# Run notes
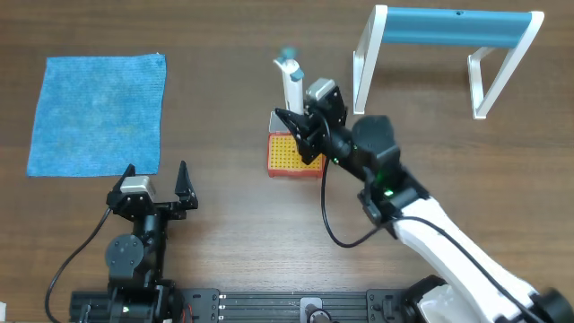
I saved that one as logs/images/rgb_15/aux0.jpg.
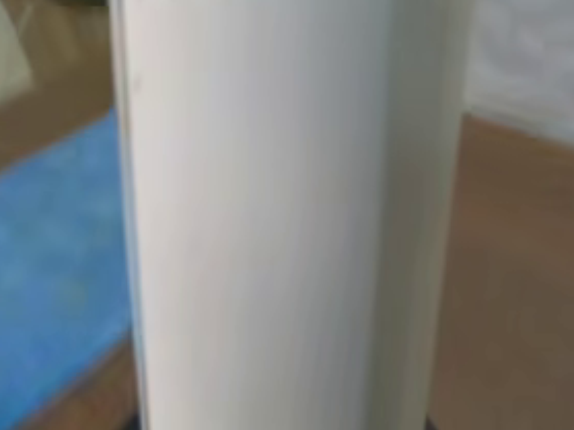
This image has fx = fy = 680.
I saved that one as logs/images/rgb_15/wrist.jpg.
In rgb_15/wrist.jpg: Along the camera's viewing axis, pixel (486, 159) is 555 millimeters out.
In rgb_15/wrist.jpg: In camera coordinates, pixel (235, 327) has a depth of 52 millimeters.
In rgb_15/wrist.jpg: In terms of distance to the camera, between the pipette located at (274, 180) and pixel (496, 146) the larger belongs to pixel (496, 146).
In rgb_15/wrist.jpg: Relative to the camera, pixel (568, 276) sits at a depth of 443 millimeters.
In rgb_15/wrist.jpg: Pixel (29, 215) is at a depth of 605 millimeters.
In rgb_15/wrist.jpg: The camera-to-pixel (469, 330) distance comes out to 423 millimeters.
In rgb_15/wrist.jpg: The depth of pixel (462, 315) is 433 millimeters.
